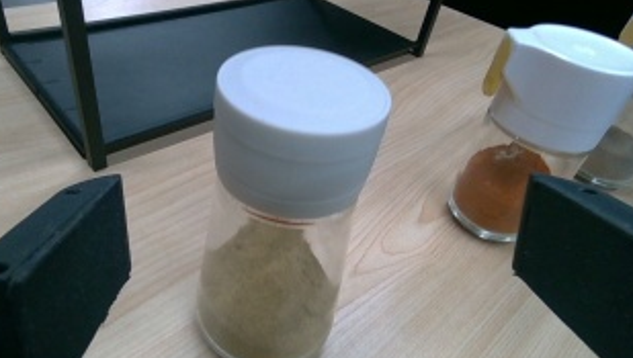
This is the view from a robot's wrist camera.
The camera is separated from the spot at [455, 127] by 47.3 centimetres.
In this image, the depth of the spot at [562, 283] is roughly 9.0 centimetres.
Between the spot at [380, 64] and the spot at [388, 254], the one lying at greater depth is the spot at [380, 64].
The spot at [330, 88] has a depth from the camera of 16.2 centimetres.
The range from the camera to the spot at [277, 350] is 21.8 centimetres.
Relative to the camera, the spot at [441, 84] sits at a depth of 54.3 centimetres.
